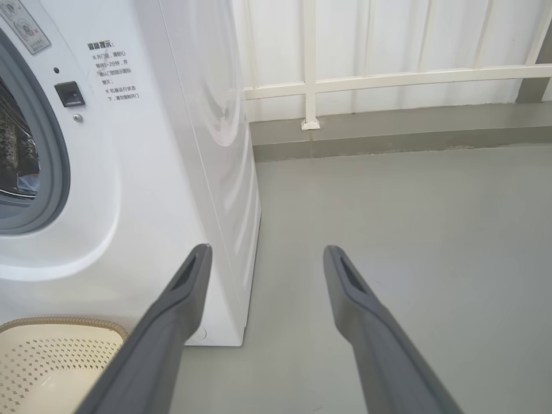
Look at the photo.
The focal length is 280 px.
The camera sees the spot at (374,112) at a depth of 107.6 cm.
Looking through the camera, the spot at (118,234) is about 32.3 cm away.
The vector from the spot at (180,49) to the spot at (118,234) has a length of 21.9 cm.
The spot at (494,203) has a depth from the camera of 73.6 cm.
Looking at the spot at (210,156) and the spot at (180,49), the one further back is the spot at (210,156).
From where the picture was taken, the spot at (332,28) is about 87.4 cm away.
